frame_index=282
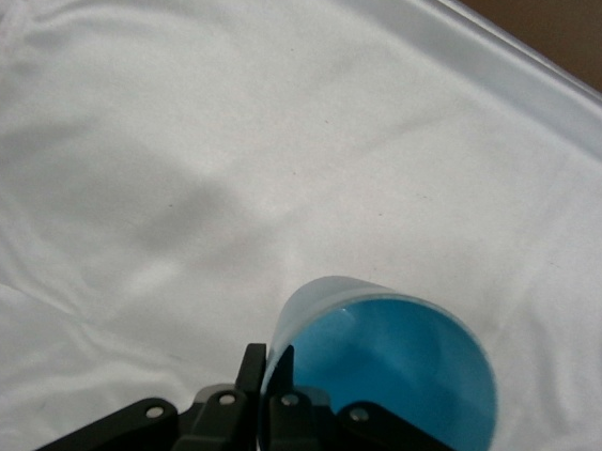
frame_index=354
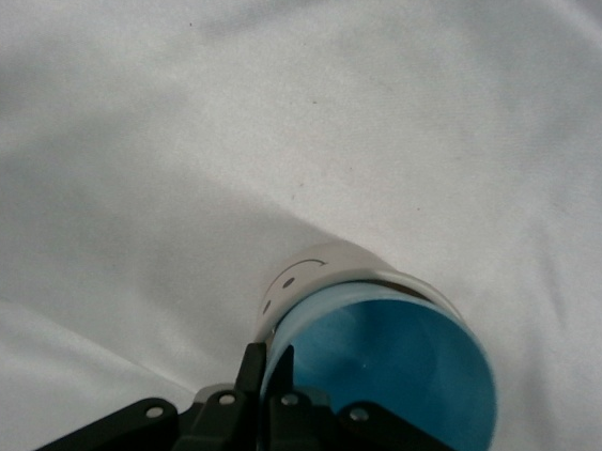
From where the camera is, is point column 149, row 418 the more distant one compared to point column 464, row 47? No.
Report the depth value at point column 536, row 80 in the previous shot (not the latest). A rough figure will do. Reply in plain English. About 33 cm.
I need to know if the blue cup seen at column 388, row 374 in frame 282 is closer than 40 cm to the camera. Yes.
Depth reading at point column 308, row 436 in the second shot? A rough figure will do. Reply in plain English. Maybe 10 cm.
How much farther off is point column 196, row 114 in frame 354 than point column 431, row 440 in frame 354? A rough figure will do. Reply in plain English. Around 12 cm deeper.
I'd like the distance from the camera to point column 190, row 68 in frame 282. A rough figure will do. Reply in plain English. Its depth is about 31 cm.
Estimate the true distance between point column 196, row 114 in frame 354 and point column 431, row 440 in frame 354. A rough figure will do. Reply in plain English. Roughly 19 cm.
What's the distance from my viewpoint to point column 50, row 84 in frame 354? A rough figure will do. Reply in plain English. Maybe 22 cm.
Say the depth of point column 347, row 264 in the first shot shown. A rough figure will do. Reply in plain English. Roughly 35 cm.
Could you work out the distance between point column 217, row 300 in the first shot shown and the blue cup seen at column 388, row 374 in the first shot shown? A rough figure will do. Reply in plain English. Close to 18 cm.
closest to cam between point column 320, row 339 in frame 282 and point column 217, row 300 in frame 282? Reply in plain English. That would be point column 320, row 339 in frame 282.
